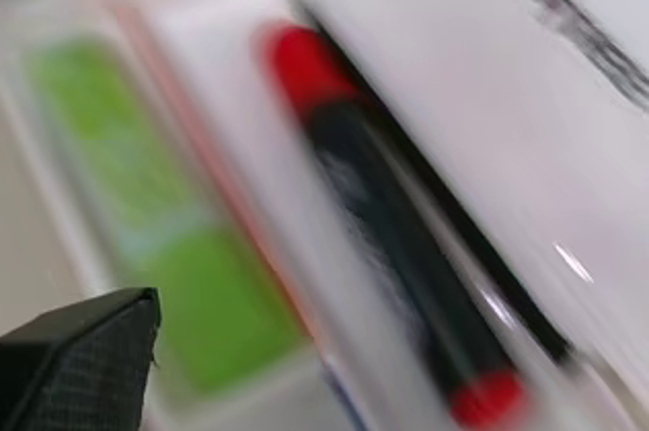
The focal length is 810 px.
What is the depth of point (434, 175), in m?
0.21
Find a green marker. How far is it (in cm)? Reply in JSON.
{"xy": [136, 167], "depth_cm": 22.2}
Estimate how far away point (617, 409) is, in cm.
18.2
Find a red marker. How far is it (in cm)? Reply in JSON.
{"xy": [459, 349], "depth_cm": 18.4}
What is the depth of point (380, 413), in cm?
18.3
